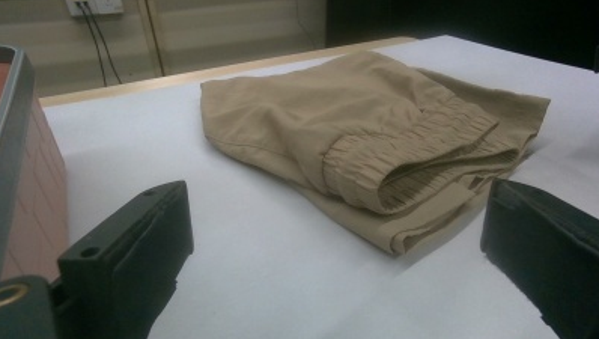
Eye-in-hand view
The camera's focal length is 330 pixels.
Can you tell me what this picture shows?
A folded tan garment with an elastic waistband lies on a white surface, with a gripper's two dark fingers in the foreground and part of a pinkish container with a grey rim at the left.
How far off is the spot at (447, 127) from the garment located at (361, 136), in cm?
9.1
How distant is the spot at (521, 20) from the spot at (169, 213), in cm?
116.6
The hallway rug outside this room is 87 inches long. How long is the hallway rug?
The hallway rug is 87 inches long.
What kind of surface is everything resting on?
A white-covered tabletop
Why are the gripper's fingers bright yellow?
They aren't yellow; the gripper's fingers are black or very dark.
